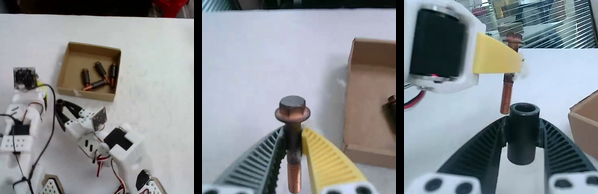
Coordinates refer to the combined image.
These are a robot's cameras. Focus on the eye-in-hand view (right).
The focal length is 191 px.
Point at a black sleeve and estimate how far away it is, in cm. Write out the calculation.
Position in the image: (522, 142)
Endpoints: (520, 164), (524, 103)
Size in the image = √((524 - 520)² + (164 - 103)²) = 61 px
Physical size ≈ 3.9 cm
Distance = focal length × physical size / size in the image = 191 × 3.9 / 61 = 12.2 cm
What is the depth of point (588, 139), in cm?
17.1
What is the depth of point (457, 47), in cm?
9.2
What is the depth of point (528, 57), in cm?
50.8
